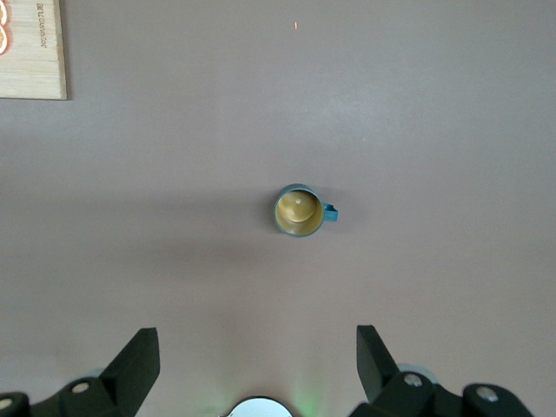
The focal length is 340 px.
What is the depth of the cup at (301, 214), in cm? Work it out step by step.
True size ≈ 8.8 cm
Edges: (287, 233), (317, 195)
Size in the image = √((317 - 287)² + (233 - 195)²) = 48 px
Depth = focal length × true size / size in the image = 340 × 8.8 / 48 = 62.3 cm
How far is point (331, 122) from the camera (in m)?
0.61
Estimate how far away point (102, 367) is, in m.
0.72
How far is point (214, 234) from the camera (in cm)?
65.3
